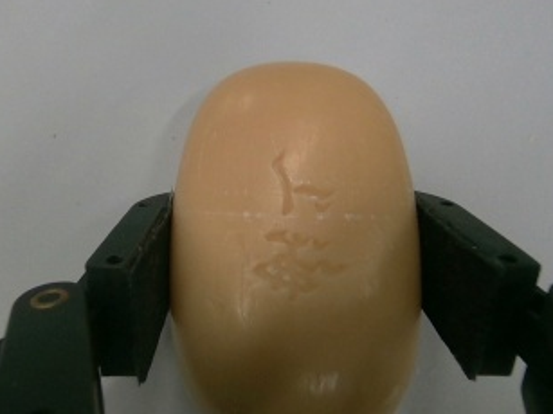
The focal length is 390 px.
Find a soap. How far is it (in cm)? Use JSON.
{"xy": [298, 276], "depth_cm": 7.3}
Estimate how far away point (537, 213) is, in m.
0.11
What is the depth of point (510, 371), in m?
0.07
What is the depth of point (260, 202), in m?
0.08
